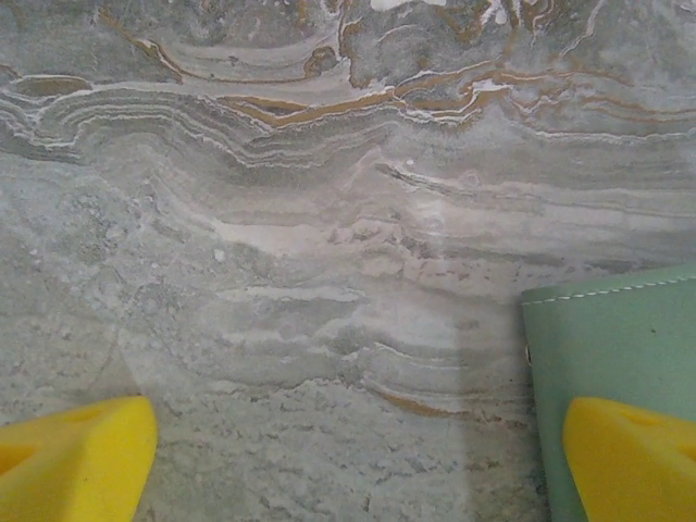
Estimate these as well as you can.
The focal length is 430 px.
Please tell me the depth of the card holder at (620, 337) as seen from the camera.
The depth is 9.7 centimeters.
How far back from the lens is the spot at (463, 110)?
11.5 centimeters.
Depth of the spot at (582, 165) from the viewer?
It's about 11.8 centimeters away.
